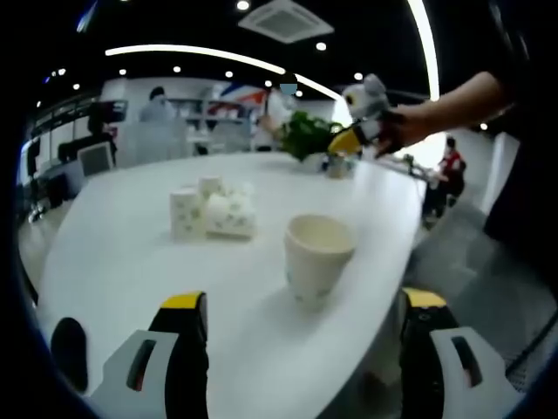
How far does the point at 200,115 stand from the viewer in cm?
391.0

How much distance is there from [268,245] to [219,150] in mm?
2668

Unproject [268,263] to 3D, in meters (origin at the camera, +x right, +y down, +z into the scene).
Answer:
(-0.045, 0.072, 0.266)

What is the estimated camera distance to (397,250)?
34.4cm

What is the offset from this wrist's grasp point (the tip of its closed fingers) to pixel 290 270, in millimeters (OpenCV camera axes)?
(-5, 5, 56)

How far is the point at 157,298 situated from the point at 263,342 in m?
0.140

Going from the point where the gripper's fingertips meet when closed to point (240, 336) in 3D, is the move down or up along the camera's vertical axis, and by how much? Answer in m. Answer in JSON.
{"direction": "down", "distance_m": 0.073}

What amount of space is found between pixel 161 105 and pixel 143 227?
2270 millimetres

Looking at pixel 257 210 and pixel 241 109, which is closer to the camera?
pixel 257 210

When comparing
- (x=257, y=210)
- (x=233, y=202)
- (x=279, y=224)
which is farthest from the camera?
(x=257, y=210)

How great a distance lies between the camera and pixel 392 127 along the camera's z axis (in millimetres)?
289

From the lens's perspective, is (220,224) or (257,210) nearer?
(220,224)

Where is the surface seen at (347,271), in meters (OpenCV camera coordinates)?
(0.076, 0.087, 0.273)

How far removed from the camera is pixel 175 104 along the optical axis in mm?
3300

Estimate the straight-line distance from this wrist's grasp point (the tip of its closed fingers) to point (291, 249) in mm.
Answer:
48

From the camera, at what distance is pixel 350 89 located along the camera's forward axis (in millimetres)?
283

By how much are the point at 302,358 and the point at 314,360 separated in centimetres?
1.1

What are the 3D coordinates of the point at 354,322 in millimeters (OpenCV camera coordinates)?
(66, 127, 185)

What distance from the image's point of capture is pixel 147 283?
0.174m

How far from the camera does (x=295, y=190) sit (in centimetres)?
60.3

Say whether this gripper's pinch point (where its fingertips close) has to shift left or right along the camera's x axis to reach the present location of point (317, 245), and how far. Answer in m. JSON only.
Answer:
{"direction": "right", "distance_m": 0.025}

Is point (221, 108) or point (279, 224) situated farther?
point (221, 108)

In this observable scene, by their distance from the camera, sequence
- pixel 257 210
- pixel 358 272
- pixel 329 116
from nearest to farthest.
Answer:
1. pixel 358 272
2. pixel 257 210
3. pixel 329 116

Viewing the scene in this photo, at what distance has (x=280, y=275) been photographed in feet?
0.813

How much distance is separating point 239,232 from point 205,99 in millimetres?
5308

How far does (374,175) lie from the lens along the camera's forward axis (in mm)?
1211

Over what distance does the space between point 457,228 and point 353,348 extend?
295 millimetres
